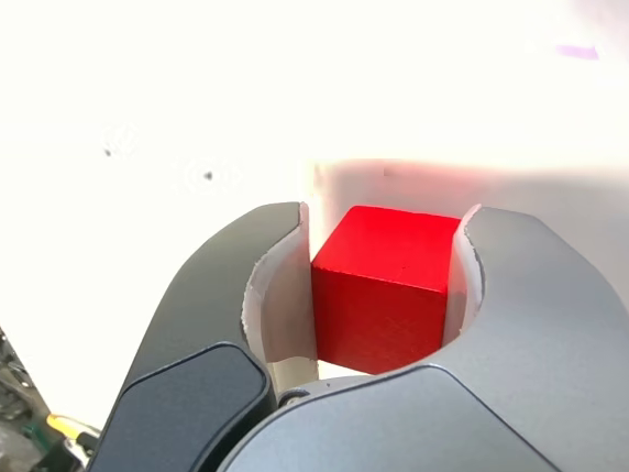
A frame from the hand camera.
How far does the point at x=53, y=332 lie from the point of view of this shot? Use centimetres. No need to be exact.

From where the picture was taken, the point at x=53, y=332 is about 35 cm away.

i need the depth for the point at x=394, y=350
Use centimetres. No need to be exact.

The point at x=394, y=350 has a depth from the camera of 12 cm.

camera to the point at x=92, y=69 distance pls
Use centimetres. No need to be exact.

From the lens, the point at x=92, y=69 is about 19 cm away.

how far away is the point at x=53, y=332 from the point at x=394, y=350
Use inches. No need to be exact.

As the crow flies, the point at x=394, y=350 to the point at x=53, y=332 is 13 in.

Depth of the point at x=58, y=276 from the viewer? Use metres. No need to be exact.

The camera is separated from the point at x=58, y=276 by 0.30 m.

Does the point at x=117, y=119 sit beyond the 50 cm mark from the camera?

No.

